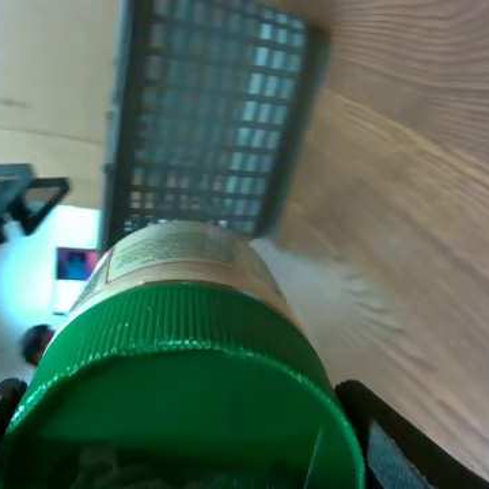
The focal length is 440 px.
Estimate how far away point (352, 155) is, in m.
0.511
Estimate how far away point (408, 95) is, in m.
0.427
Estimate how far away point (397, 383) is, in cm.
40.3
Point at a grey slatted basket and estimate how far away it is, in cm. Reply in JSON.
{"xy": [222, 59], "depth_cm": 54.9}
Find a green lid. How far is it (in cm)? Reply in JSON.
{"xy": [179, 378], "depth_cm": 7.8}
